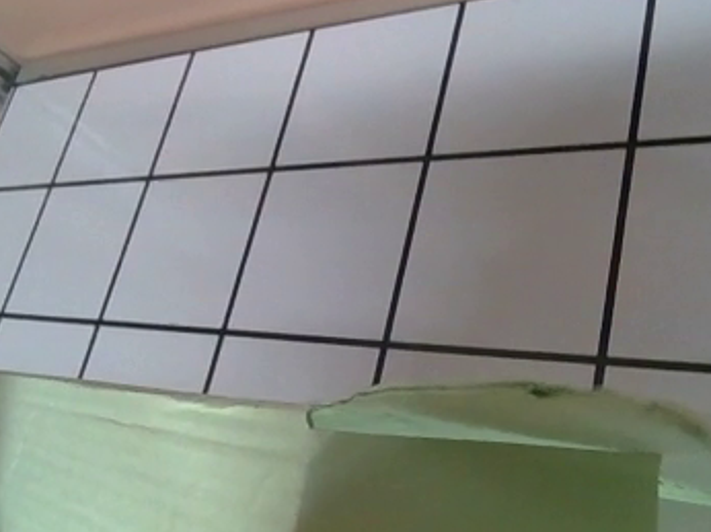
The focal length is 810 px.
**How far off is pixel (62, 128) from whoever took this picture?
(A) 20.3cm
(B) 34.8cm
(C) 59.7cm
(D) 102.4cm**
C

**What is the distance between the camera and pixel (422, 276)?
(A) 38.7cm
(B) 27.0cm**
A

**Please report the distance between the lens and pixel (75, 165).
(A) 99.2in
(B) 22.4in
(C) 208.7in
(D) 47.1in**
B

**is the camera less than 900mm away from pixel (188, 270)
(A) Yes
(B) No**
A

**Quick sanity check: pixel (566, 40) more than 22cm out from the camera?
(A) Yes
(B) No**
A

